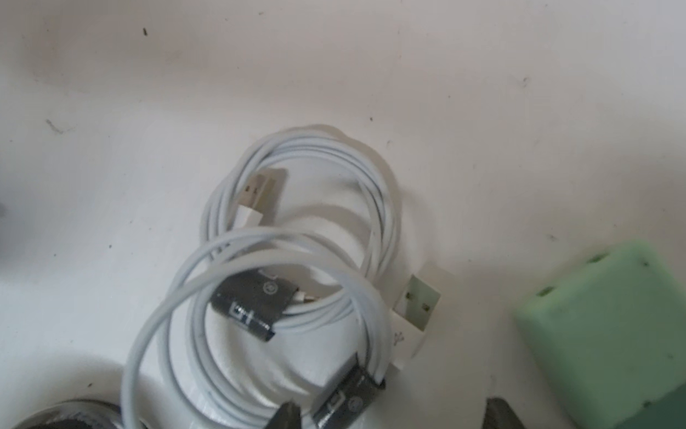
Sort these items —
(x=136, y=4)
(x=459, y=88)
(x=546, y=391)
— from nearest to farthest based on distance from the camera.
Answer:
1. (x=546, y=391)
2. (x=459, y=88)
3. (x=136, y=4)

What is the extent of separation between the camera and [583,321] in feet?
0.30

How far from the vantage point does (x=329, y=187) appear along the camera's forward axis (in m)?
0.14

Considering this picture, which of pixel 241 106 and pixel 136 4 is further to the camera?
pixel 136 4

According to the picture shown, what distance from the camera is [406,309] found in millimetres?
126

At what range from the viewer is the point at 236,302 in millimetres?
127

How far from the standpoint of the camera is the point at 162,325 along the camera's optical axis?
0.467ft

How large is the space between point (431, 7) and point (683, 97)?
9.7 centimetres

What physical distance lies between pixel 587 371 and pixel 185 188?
14.8 centimetres

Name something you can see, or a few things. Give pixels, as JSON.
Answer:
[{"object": "coiled white cables", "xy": [383, 216]}]

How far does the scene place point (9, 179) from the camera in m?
0.17

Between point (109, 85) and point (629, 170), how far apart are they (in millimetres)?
208

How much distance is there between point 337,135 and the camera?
0.14 m

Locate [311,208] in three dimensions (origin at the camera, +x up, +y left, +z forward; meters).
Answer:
(0.002, 0.011, 0.140)

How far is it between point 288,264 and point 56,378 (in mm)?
100

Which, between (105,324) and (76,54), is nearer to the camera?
(105,324)

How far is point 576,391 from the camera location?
9.0cm

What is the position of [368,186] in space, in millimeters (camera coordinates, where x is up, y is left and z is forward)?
(10, -10, 135)
